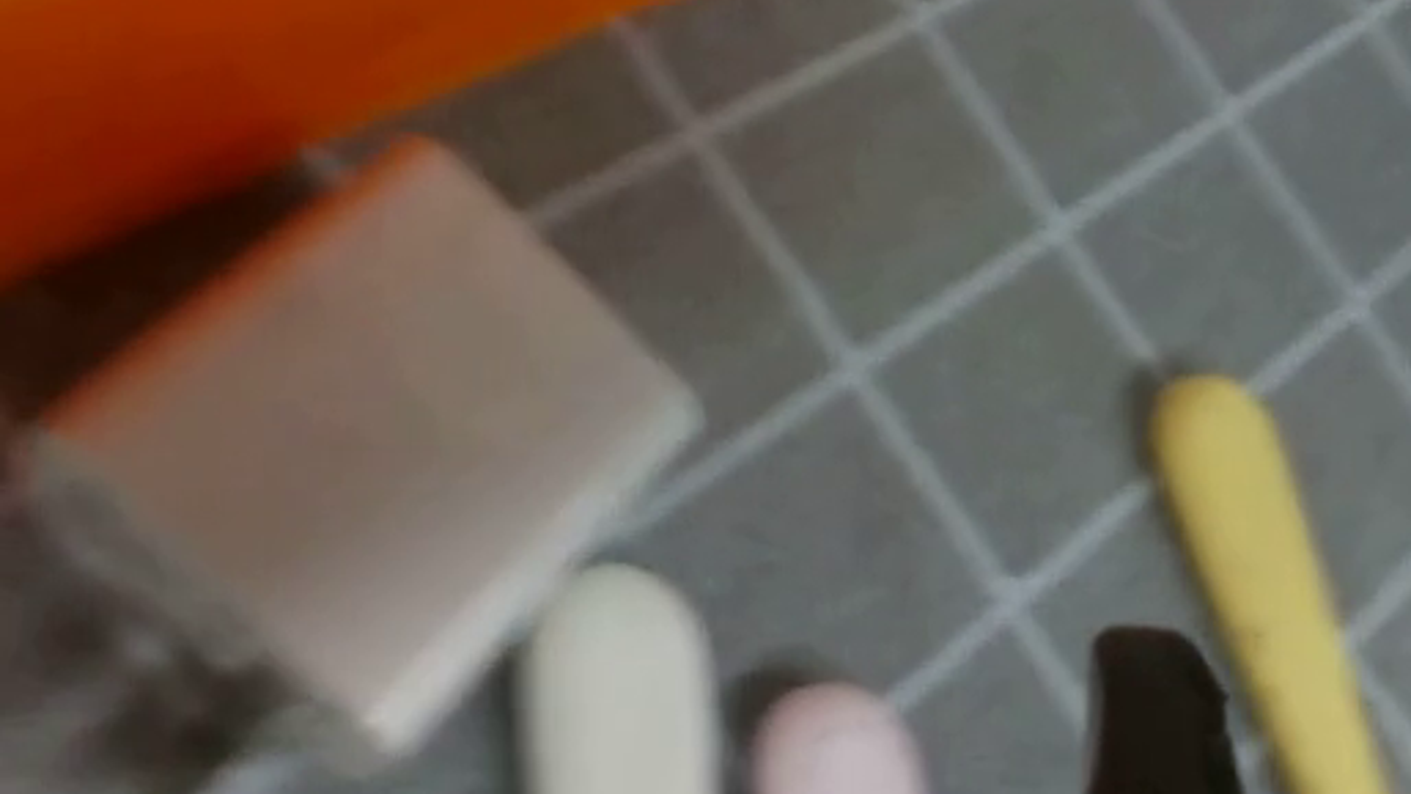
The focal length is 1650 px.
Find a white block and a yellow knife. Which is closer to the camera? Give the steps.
White block: pixel (360, 438), depth ≈ 16.7 cm
Yellow knife: pixel (1277, 592), depth ≈ 27.8 cm
Comparison: 16.7 < 27.8
Closer to the camera: white block
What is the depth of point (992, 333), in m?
0.277
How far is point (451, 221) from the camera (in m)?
0.179
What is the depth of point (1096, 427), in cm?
28.0
